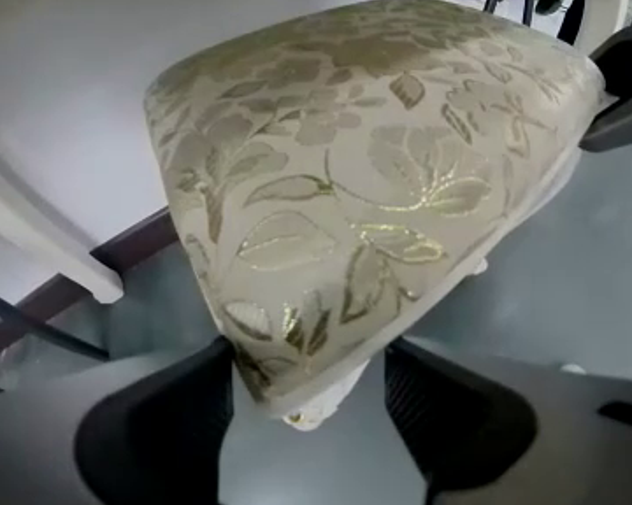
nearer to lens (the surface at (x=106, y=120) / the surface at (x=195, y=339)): The surface at (x=106, y=120).
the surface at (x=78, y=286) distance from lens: 47.3 cm.
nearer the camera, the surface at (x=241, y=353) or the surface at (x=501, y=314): The surface at (x=241, y=353).
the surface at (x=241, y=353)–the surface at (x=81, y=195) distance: 50.7 cm.
